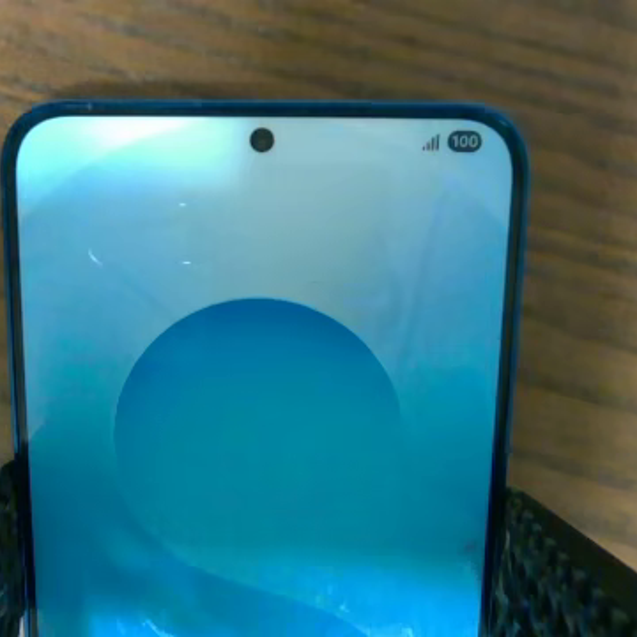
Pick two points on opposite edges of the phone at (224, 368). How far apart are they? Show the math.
Physical size ≈ 7.4 cm
Edge pixels: (11, 368), (512, 368)
Size in pixels = 512 - 11 = 501 px
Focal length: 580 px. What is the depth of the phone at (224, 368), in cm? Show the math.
Distance from the camera = focal length × physical size / size in pixels = 580 × 7.4 / 501 = 8.6 cm
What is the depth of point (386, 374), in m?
0.084
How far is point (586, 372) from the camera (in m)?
0.095
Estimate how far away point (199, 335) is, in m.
0.084
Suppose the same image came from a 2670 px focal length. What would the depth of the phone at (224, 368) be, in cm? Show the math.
Distance from the camera = focal length × physical size / size in pixels = 2670 × 7.4 / 501 = 39.4 cm
